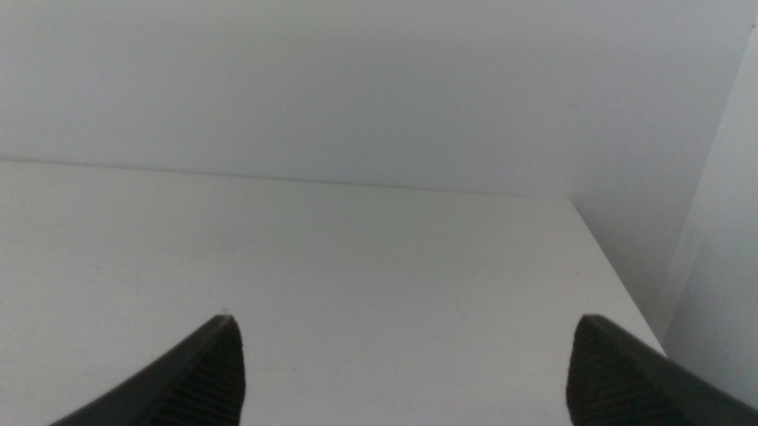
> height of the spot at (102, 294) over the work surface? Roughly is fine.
About 0 millimeters.
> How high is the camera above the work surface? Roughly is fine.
About 266 millimeters.
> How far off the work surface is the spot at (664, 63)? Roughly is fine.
About 167 millimeters.
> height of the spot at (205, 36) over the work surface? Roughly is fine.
About 161 millimeters.
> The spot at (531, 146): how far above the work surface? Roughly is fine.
About 63 millimeters.
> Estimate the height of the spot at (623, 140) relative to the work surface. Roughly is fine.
About 78 millimeters.
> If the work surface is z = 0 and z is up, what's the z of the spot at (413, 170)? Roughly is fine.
About 21 millimeters.
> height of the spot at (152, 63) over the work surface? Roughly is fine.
About 128 millimeters.
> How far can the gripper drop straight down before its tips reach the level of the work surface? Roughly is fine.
About 185 millimeters.
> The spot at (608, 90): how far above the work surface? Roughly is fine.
About 135 millimeters.
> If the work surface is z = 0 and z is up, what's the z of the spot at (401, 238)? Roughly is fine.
About 0 millimeters.
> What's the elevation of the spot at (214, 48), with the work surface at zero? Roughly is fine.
About 149 millimeters.
